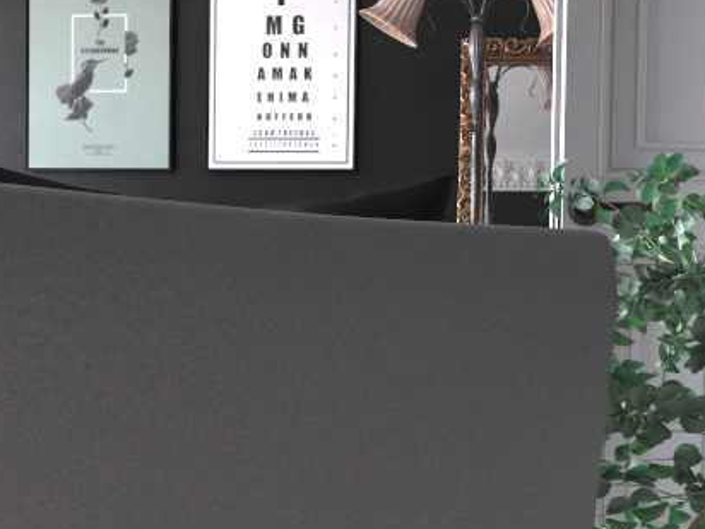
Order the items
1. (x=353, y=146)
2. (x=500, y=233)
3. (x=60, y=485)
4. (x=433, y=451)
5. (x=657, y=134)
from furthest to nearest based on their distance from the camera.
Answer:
(x=353, y=146) → (x=657, y=134) → (x=500, y=233) → (x=433, y=451) → (x=60, y=485)

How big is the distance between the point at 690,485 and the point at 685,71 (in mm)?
2032

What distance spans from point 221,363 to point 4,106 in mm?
7402

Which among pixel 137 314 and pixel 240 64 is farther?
pixel 240 64

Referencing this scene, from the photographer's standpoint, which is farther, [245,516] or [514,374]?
[514,374]

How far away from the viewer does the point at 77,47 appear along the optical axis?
319 inches

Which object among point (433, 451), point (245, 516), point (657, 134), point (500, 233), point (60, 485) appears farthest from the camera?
point (657, 134)

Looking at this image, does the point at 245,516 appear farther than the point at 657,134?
No

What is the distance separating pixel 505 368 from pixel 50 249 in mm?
428

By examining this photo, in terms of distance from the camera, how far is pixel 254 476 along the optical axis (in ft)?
3.53

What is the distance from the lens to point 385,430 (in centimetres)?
116

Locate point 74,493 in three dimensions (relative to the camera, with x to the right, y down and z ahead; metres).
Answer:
(-0.18, 0.15, 0.98)

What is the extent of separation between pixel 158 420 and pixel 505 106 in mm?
6851

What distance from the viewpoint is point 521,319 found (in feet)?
4.15

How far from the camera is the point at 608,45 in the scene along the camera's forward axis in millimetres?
3467

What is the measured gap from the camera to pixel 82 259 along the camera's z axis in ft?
3.27

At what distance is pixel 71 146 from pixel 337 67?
4.82 feet

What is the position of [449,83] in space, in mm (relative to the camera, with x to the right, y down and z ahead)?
(494, -919, 7857)

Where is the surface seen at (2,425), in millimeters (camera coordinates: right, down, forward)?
(-220, 101, 954)

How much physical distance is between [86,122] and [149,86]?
386 millimetres

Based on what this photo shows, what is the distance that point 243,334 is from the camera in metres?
1.07

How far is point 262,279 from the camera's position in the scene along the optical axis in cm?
109

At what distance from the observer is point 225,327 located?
1061 millimetres
